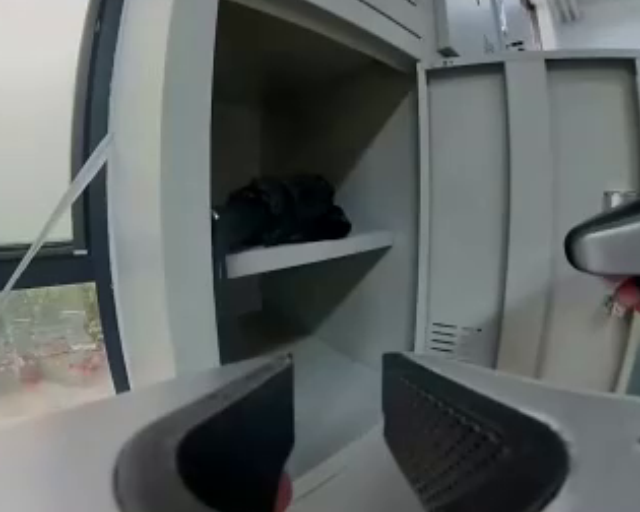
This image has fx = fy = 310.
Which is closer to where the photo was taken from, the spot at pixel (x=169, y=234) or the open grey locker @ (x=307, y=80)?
the spot at pixel (x=169, y=234)

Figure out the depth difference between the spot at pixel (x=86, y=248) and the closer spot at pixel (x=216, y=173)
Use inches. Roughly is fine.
4 inches

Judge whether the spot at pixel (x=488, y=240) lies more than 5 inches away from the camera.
yes

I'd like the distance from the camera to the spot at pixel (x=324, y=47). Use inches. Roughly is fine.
11 inches

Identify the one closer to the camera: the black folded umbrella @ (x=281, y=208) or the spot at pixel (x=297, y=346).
the black folded umbrella @ (x=281, y=208)

